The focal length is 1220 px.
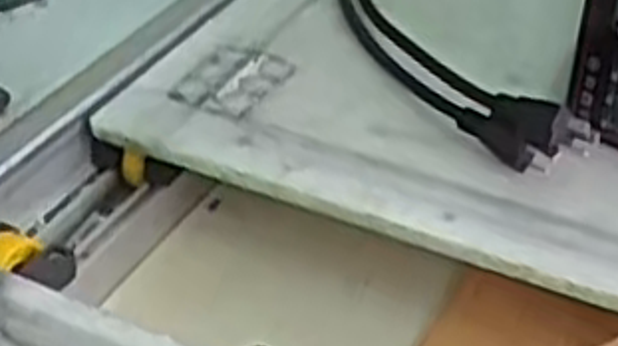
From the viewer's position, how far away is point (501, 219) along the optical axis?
65.5 cm

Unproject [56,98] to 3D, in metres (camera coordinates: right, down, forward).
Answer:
(-0.147, -0.044, 0.726)

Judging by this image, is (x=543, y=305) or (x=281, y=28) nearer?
(x=543, y=305)

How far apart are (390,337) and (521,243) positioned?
0.103 m

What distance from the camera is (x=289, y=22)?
802mm

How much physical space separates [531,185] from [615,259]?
6.5 cm

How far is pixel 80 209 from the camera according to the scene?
0.721m

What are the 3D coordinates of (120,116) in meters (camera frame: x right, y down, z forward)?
(-0.110, -0.033, 0.721)

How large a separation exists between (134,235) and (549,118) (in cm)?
24.6

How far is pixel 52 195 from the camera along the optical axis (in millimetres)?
697

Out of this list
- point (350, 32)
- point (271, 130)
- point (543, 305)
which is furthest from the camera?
point (350, 32)

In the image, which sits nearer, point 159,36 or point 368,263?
point 368,263

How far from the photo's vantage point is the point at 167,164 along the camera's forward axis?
2.322 feet

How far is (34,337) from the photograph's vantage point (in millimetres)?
575

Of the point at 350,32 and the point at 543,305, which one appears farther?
the point at 350,32

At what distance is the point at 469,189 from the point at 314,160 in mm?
88

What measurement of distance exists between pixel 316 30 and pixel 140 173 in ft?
0.501

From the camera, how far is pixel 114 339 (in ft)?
1.898

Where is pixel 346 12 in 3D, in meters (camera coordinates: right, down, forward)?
(0.025, -0.106, 0.811)

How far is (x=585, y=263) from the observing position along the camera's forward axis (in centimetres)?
63.2

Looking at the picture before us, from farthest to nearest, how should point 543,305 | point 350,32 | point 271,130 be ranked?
point 350,32 > point 271,130 > point 543,305

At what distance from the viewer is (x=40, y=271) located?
63.4 centimetres

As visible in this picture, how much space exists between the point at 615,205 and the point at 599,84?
0.074m
